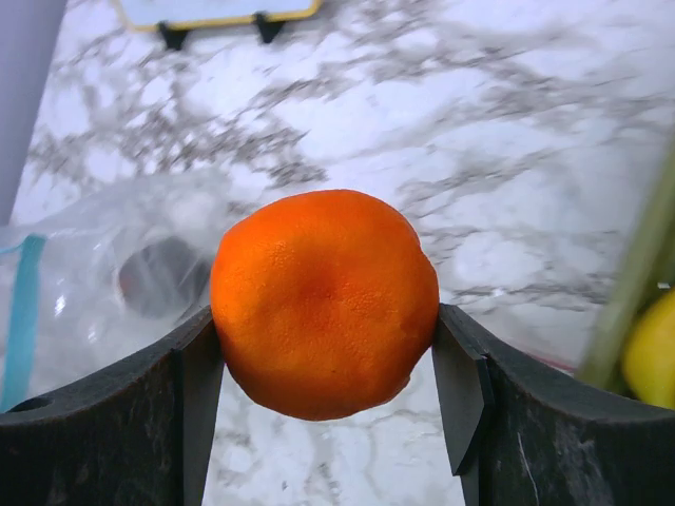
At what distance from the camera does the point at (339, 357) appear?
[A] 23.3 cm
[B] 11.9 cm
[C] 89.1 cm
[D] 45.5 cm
B
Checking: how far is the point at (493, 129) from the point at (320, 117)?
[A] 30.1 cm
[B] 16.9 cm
B
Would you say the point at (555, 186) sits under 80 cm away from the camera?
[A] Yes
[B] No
A
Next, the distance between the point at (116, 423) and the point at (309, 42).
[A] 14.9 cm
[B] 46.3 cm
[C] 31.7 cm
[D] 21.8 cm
B
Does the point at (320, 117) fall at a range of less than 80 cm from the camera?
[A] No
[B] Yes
B
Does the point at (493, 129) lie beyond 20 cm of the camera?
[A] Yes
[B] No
A
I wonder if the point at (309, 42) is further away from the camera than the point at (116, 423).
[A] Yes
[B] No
A
